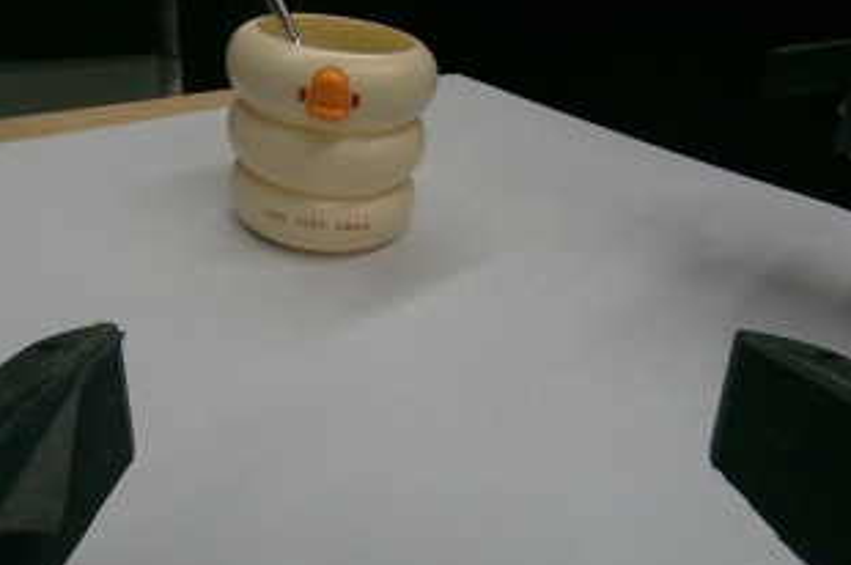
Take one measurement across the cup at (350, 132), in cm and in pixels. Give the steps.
True size: about 9.8 cm
Opposite edges: (231, 108), (425, 147)
Apparent size = sqrt((425 - 231)^2 + (147 - 108)^2) = 198 px
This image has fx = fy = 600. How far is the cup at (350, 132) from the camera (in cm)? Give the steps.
Depth = focal length * true size / apparent size = 600 * 9.8 / 198 = 29.7 cm
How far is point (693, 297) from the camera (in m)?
0.33
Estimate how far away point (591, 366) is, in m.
0.27
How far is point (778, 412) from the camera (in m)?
0.08
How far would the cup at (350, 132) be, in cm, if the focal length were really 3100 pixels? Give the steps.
Depth = focal length * true size / apparent size = 3100 * 9.8 / 198 = 153.4 cm
